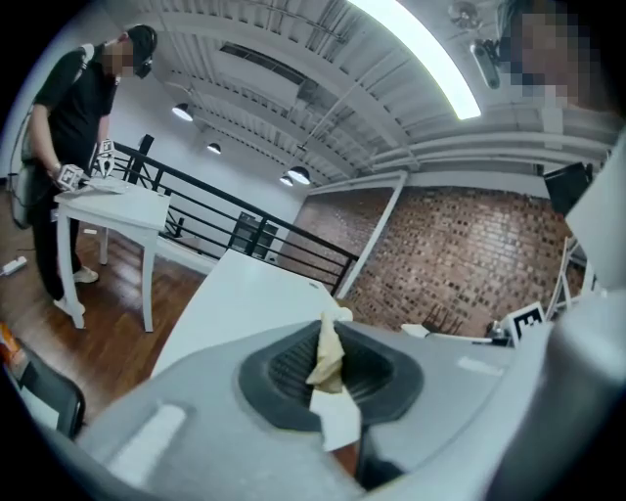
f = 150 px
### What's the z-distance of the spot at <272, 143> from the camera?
approximately 4.04 meters

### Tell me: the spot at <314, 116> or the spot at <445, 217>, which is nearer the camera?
the spot at <445, 217>

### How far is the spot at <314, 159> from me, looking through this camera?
approximately 4.10 meters

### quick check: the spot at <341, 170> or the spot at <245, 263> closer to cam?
the spot at <245, 263>

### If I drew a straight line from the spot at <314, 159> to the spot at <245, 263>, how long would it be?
approximately 4.45 meters

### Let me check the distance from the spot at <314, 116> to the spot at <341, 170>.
approximately 1.58 meters

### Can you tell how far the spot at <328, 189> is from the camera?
approximately 4.66 meters

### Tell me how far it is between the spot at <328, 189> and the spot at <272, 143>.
approximately 2.39 meters

